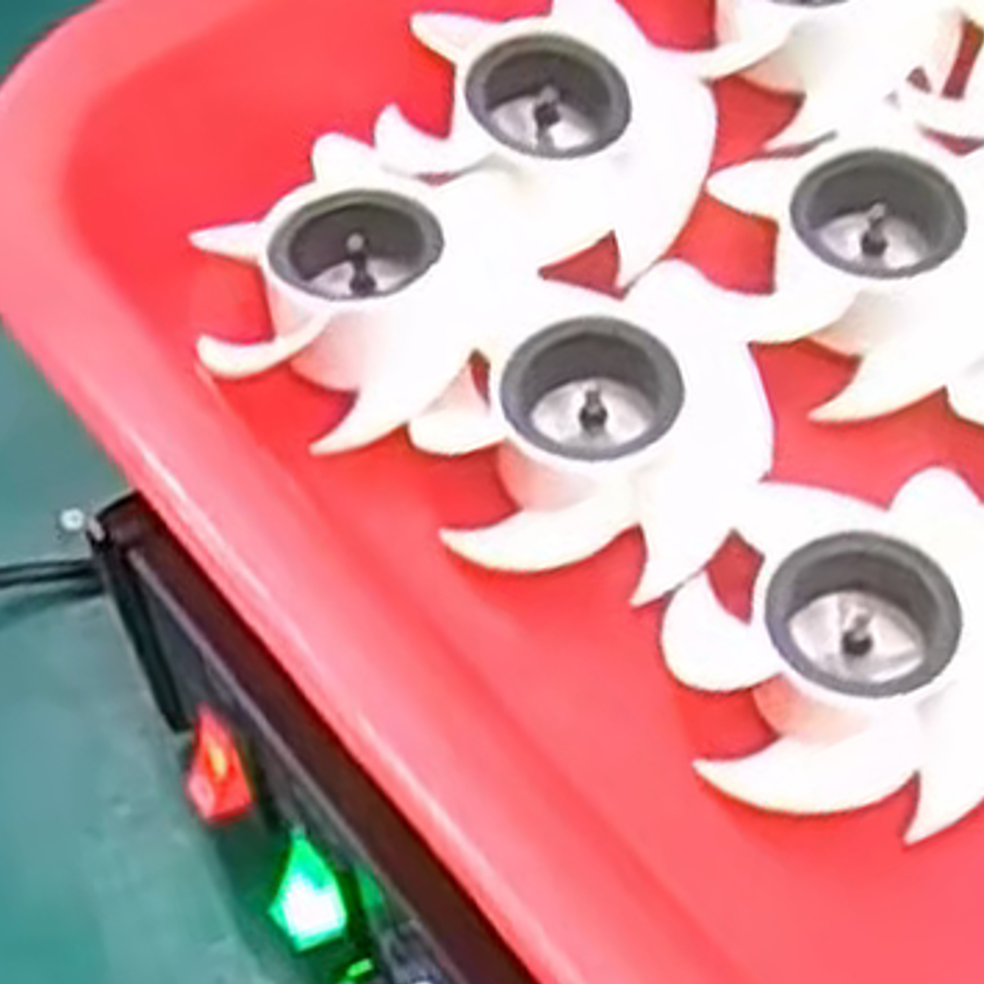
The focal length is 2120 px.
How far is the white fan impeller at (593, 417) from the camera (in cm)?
27.1
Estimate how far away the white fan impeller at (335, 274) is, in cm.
27.8
